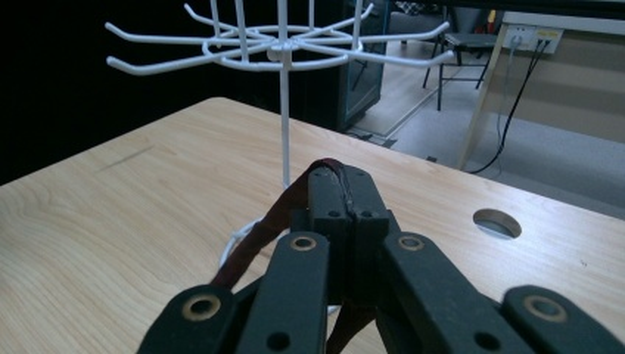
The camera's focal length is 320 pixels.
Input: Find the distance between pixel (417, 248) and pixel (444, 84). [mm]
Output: 2810 mm
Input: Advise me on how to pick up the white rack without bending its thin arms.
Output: Lift it by its central pole rather than by the arms.
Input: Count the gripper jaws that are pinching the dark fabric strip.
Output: There are two jaws pinching it.
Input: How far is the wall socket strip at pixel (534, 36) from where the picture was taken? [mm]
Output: 1129 mm
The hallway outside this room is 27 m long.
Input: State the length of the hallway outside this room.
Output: 27 m
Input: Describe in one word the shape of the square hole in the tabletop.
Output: Round
